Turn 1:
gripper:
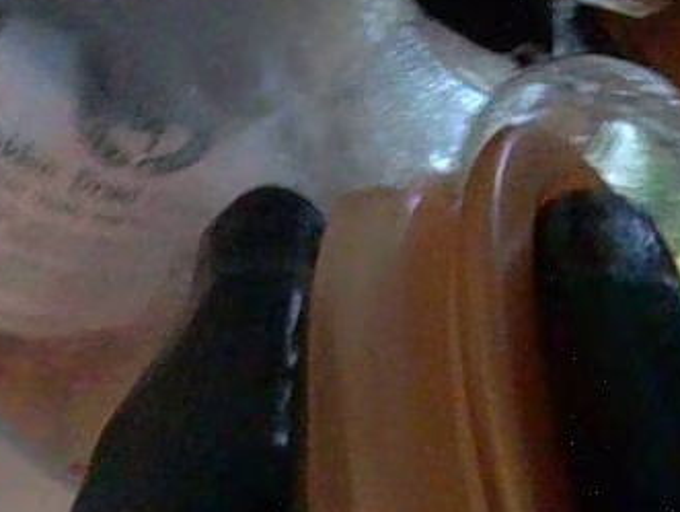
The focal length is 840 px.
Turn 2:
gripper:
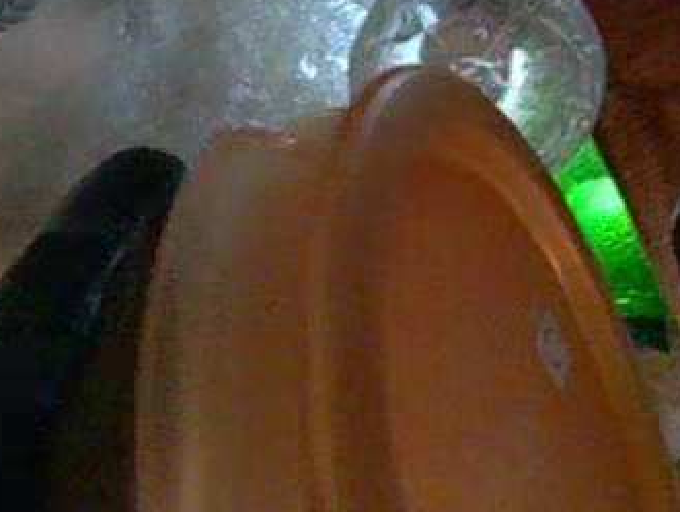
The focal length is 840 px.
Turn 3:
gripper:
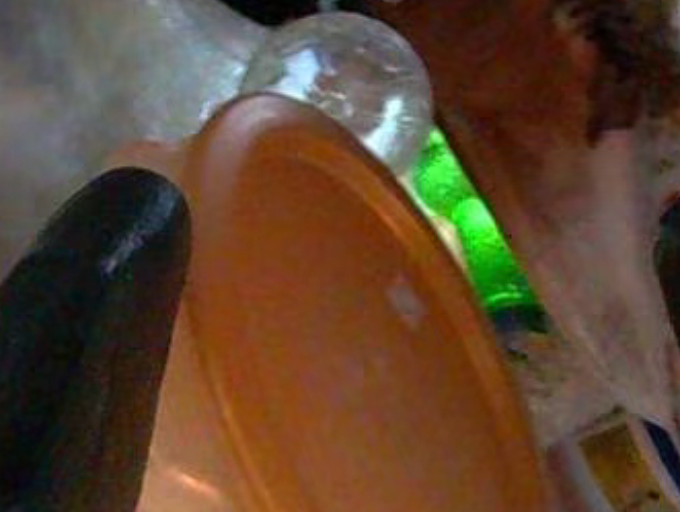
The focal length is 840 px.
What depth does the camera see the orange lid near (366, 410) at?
about 7.2 inches
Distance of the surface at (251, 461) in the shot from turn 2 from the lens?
about 2.6 inches
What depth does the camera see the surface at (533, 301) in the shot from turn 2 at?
about 5.6 inches
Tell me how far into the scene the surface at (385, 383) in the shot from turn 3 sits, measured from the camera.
about 7.7 inches
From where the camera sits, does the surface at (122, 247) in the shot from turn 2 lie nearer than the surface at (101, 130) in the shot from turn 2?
yes
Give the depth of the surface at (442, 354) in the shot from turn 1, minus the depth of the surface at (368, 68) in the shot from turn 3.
-6.2 inches
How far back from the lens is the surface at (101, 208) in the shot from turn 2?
about 3.2 inches
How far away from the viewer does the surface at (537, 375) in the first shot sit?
about 2.9 inches
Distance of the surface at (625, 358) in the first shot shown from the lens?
about 2.6 inches
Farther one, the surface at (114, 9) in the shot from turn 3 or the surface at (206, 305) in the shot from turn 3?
the surface at (114, 9) in the shot from turn 3
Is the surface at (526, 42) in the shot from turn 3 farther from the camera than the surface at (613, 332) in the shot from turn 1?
yes
